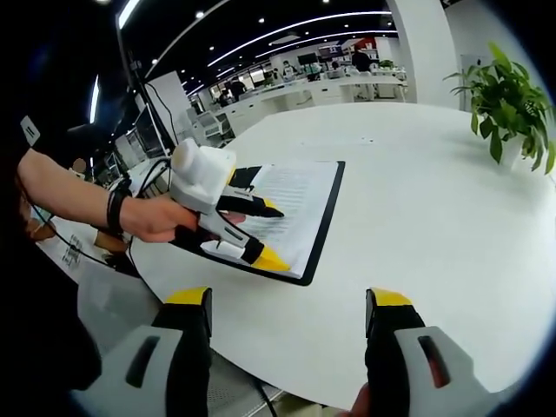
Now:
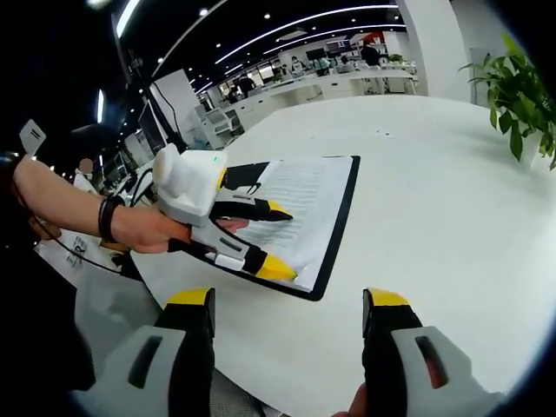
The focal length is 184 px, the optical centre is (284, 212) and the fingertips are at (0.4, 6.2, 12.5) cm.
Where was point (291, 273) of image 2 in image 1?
[283, 265]
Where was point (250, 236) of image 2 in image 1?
[246, 232]
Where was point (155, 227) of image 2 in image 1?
[164, 215]
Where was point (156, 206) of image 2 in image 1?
[168, 195]
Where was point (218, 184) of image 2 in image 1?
[229, 178]
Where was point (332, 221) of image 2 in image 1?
[318, 219]
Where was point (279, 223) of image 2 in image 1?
[272, 220]
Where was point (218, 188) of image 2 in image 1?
[228, 181]
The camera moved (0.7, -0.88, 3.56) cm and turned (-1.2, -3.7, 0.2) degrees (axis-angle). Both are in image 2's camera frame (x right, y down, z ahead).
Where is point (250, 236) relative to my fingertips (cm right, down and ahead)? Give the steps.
Same point in image 1: (246, 232)
Lens distortion: small
Without the rotation = (246, 232) rotated by (1.2, 3.7, -0.2) degrees = (258, 228)
Parallax in x = 258 - 250 = 8 px, too small to triangulate
Depth by eye ≈ 29.8 cm
Right of the camera ≈ -5.7 cm
Down from the camera ≈ 4.1 cm
From the fingertips = (right, down, depth) - fingertips = (-5.7, 4.1, 29.8) - (0.4, 6.2, 12.5) = (-6.1, -2.1, 17.3) cm
Between the fingers? no
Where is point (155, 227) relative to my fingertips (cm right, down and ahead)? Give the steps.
Same point in image 1: (164, 215)
Lens distortion: too large to triangulate
Depth by eye ≈ 17.3 cm
Right of the camera ≈ -15.0 cm
Down from the camera ≈ 1.7 cm
From the fingertips = (right, down, depth) - fingertips = (-15.0, 1.7, 17.3) - (0.4, 6.2, 12.5) = (-15.4, -4.5, 4.8) cm
Between the fingers? no
